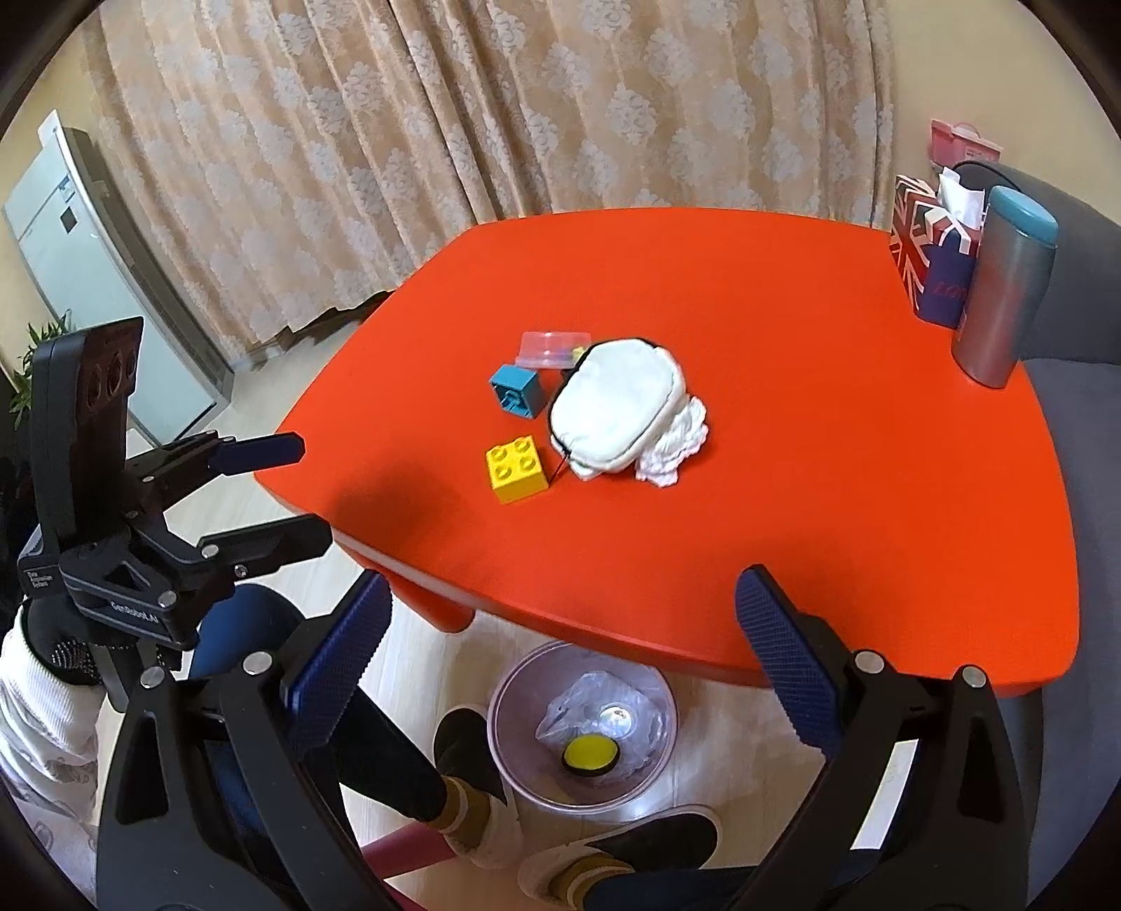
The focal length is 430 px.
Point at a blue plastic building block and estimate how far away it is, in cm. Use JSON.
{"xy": [519, 390], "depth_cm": 30.1}
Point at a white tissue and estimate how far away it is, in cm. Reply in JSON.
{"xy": [656, 466], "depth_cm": 24.4}
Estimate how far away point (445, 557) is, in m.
0.257
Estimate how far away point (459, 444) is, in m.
0.316
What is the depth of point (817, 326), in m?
0.303
